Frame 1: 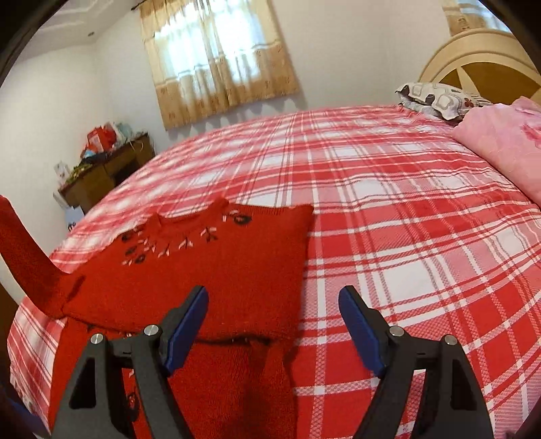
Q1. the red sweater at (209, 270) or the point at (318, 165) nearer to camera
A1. the red sweater at (209, 270)

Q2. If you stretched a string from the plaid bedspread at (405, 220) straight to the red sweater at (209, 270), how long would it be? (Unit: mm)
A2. 230 mm

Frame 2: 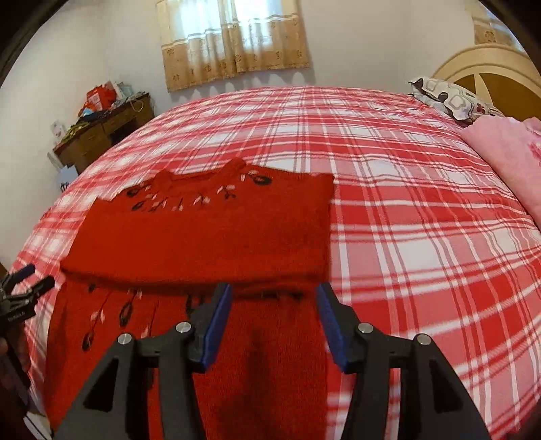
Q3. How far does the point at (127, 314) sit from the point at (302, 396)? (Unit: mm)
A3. 171 mm

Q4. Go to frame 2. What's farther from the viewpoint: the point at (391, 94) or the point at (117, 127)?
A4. the point at (117, 127)

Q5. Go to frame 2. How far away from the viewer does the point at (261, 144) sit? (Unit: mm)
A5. 372 mm

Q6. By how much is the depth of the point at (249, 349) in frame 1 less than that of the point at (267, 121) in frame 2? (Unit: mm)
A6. 343 mm

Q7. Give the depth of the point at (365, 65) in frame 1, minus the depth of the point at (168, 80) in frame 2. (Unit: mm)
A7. -234 mm

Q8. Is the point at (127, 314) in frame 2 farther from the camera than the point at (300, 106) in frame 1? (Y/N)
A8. N

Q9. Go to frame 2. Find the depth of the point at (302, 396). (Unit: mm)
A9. 102 mm

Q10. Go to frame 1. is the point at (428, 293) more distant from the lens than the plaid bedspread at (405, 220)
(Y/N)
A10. N

